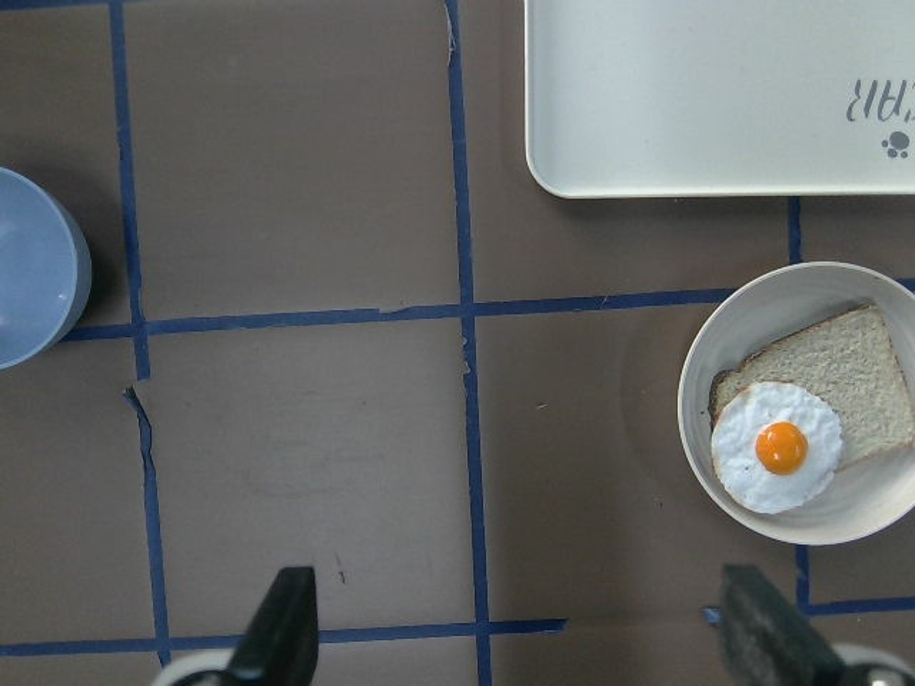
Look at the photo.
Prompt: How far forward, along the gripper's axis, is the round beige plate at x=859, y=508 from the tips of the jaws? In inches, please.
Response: Roughly 12.3 inches ahead of the tips.

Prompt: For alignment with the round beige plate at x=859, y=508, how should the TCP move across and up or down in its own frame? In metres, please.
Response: Go 0.274 metres to the right and 0.096 metres down.

